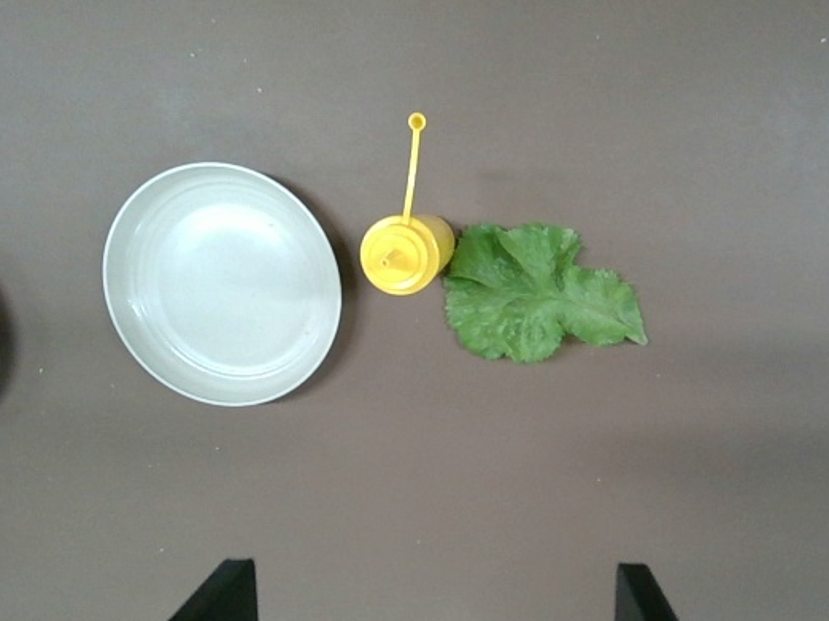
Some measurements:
(1) Could you tell me the side and height adjustment to line the gripper up with the cream-white plate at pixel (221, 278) (millimetres)?
Solution: You'd go 204 mm left and 81 mm up.
(2) is the gripper right of the lettuce leaf
Write 1 for yes and 0 for no.
Solution: 0
(3) Project the fingertip-to-cream-white plate vector onto the approach axis: how long is it (millimetres)?
Solution: 364 mm from the fingertips.
(4) What forward distance along the gripper's pointing direction separates the fingertips from the yellow squeeze bottle (millimetres)?
Solution: Around 204 mm to go.
